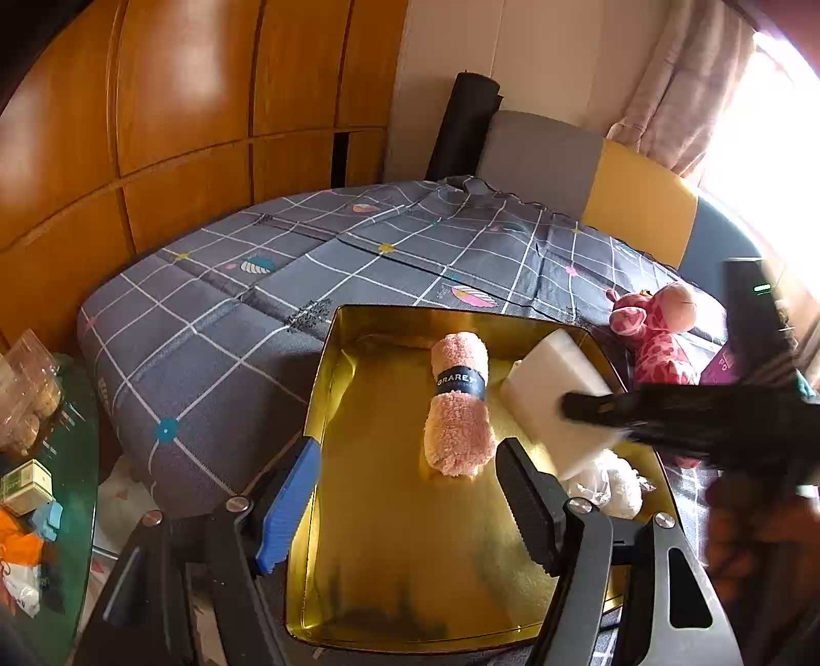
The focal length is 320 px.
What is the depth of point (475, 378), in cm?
25.5
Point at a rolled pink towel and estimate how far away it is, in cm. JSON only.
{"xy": [456, 410], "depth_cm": 22.9}
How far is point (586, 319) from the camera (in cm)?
42.6
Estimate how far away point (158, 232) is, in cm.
51.9
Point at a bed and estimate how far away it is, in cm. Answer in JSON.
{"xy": [216, 328], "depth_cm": 31.8}
